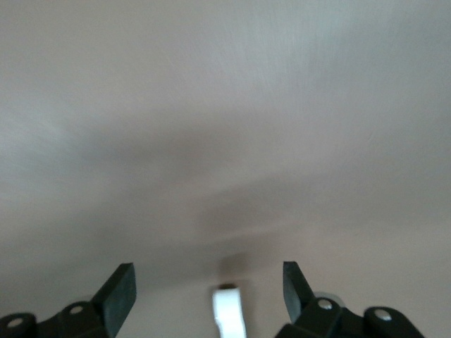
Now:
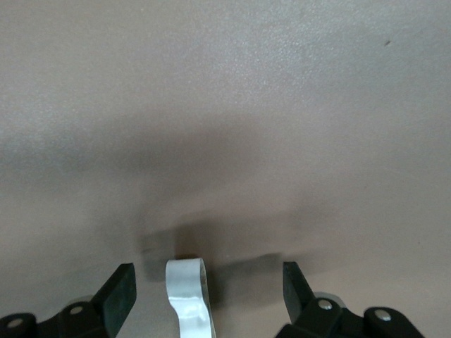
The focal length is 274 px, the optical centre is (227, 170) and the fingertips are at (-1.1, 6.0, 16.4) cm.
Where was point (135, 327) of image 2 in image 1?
out of view
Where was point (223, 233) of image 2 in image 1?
[253, 263]
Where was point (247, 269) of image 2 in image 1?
[272, 292]
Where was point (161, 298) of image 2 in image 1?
[207, 319]
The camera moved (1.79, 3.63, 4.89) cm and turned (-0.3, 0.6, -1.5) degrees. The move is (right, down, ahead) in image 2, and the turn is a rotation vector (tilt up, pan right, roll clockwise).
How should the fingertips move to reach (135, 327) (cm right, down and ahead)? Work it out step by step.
In image 1: out of view, so can't triangulate
Estimated depth ≈ 16.4 cm
Right of the camera = (x - centre x) · depth / focal length = (135 - 227) · 16.4 / 274 = -5.5 cm
Down from the camera = (y - centre y) · depth / focal length = (327 - 170) · 16.4 / 274 = 9.4 cm
Offset = (right, down, depth) - fingertips = (-5.5, 9.4, 16.4) - (-1.1, 6.0, 16.4) = (-4.4, 3.4, 0.0) cm
Would closing now pinch that exact spot? no
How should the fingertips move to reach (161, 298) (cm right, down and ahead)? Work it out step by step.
In image 1: (207, 319)
Lens distortion: small
Corrected for the turn = (207, 319) rotated by (0.3, -0.6, 1.5) degrees = (200, 317)
Shift in x = 200 - 161 = 39 px
Pixels from centre = 200 - 227 = -27 px
Depth = (focal length · move right - pixels from centre · move ahead) / shift = (274 · 1.79 - (-27) · 4.89) / 39 = (490.46 - (-132.03)) / 39 = 622.49 / 39 = 16.0 cm
Right of the camera = (x - centre x) · depth / focal length = (161 - 227) · 16.0 / 274 = -3.9 cm
Down from the camera = (y - centre y) · depth / focal length = (298 - 170) · 16.0 / 274 = 7.5 cm
Offset = (right, down, depth) - fingertips = (-3.9, 7.5, 16.0) - (-1.1, 6.0, 16.4) = (-2.8, 1.5, -0.4) cm
Would closing now pinch that exact spot? maybe
